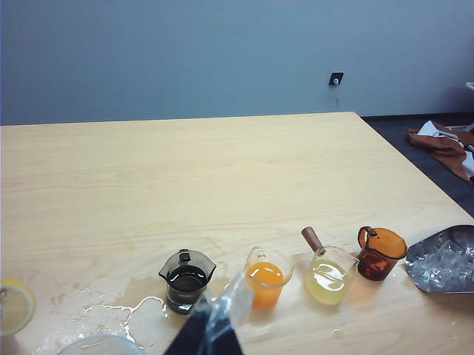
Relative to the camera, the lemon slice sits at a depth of 0.310 meters.
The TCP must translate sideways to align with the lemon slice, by 0.201 meters left.
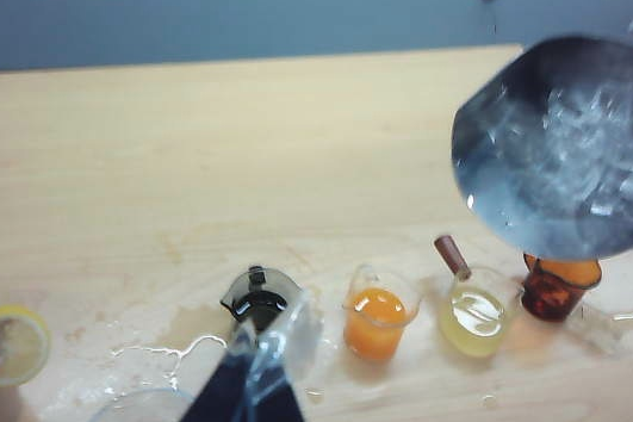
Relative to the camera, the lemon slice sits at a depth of 0.353 meters.
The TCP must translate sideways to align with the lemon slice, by 0.184 meters left.
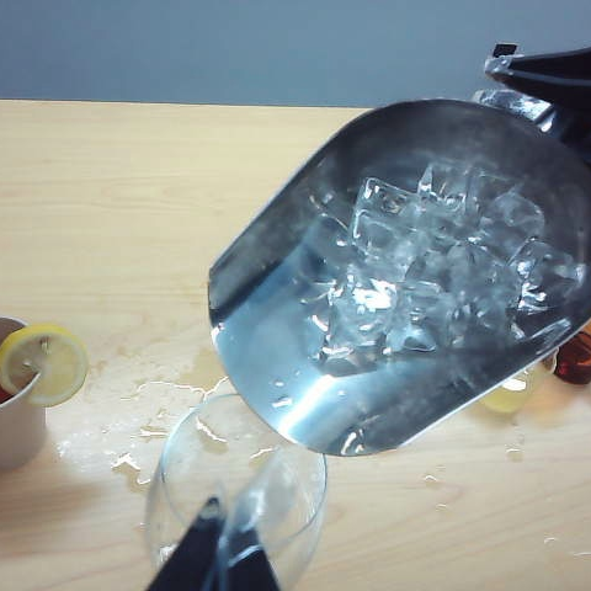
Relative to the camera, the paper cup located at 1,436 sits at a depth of 0.350 meters.
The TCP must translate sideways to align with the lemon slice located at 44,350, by 0.137 meters left.
